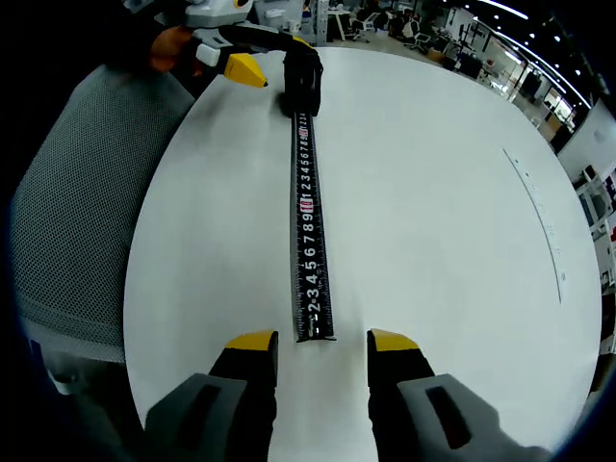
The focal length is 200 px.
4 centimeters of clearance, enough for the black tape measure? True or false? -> True.
